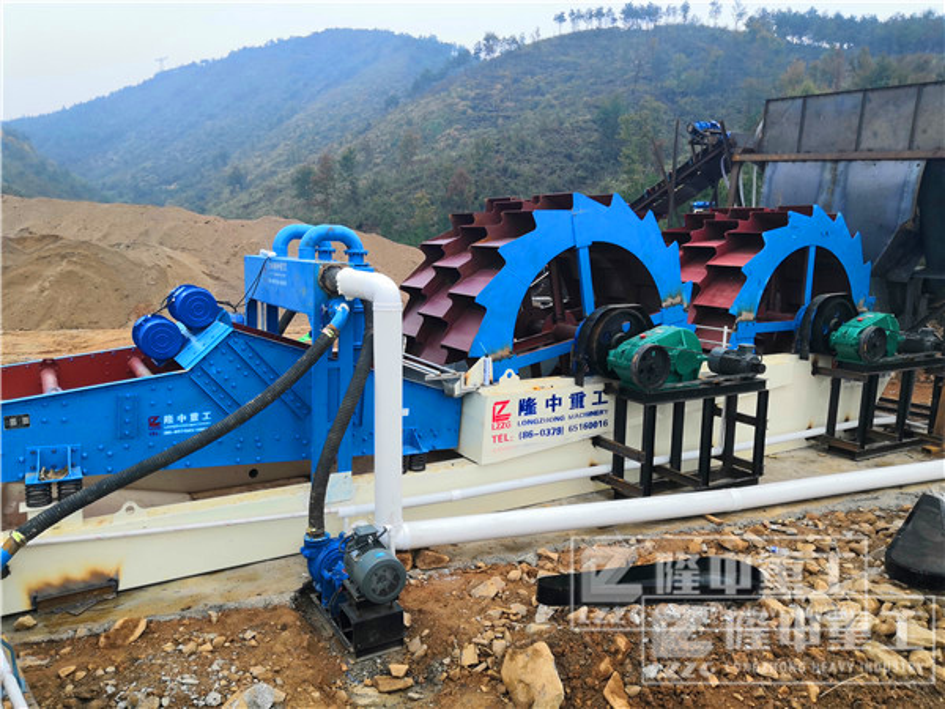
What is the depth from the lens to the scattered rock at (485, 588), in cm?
486.0
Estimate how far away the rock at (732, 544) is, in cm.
592.1
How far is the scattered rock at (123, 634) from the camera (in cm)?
442.0
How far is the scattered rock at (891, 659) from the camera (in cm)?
405.7
